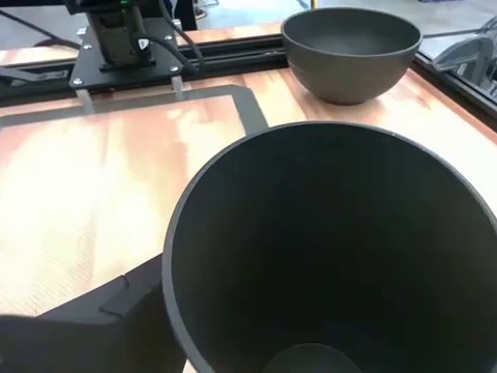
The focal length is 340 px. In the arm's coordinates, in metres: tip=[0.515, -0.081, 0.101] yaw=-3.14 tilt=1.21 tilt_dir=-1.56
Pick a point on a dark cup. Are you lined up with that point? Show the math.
Dark cup: pixel (341, 249)
Going straight down, the gripper lands at: (309, 354)
Offset right in the picture ≈ 0.010 m
Offset up in the picture ≈ 0.013 m
Picture right, in the arm's axes = (cos(yaw), sin(yaw)) = (cos(-3.14), sin(-3.14)) = (-1.000, -0.002)
Picture up, in the arm's axes = (-sin(yaw), cos(yaw)) = (0.002, -1.000)
Move = offset right · picture right + offset up · picture up = 0.010 · (-1.000, -0.002) + 0.013 · (0.002, -1.000) = (-0.010, -0.013) m
New position = tip + move = (0.515, -0.081) + (-0.010, -0.013) = (0.505, -0.094) m
Length of the move = √((-0.010)² + (-0.013)²) = 0.016 m
Lined up (within 0.02 m)? 0.016 < 0.02, so yes
